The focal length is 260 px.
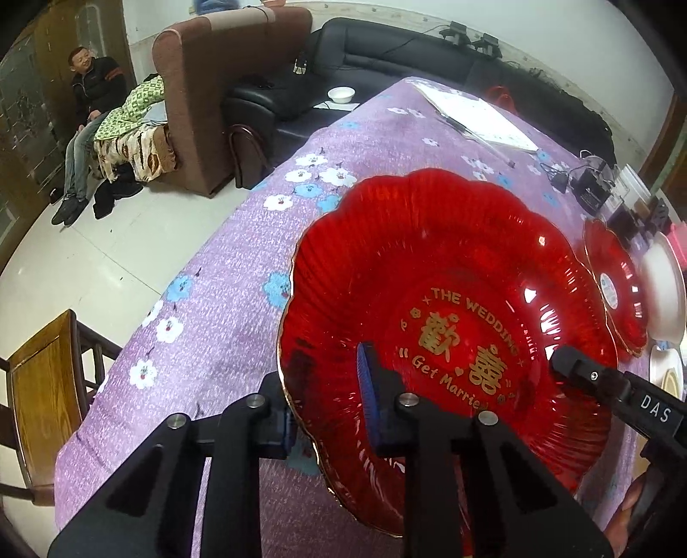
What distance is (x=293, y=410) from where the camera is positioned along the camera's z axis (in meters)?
0.075

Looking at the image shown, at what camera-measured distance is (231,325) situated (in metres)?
0.125

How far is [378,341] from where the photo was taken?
0.428 ft

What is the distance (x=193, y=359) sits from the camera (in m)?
0.114

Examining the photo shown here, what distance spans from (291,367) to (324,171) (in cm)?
15.7

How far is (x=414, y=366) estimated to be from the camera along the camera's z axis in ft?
0.413

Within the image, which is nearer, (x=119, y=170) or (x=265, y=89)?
(x=265, y=89)

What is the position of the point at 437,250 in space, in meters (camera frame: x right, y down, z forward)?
(0.068, -0.020, 0.157)

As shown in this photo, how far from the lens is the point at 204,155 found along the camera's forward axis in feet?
3.319

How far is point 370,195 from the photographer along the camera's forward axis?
0.431ft

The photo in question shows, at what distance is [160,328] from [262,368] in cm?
6.3

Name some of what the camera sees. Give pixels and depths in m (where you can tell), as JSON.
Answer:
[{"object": "purple flowered tablecloth", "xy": [223, 275], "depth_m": 0.140}, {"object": "red scalloped wedding plate", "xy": [451, 275], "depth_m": 0.156}, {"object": "white bowl", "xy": [666, 292]}, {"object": "wooden chair", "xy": [43, 395]}]

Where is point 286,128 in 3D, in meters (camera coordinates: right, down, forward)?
(-0.175, -0.603, 0.911)

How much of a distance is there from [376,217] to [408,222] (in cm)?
2.4

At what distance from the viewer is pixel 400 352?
129 millimetres

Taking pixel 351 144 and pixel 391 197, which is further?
pixel 351 144

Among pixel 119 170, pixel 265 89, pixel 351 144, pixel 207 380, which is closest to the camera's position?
pixel 207 380

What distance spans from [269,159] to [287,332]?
1.152m
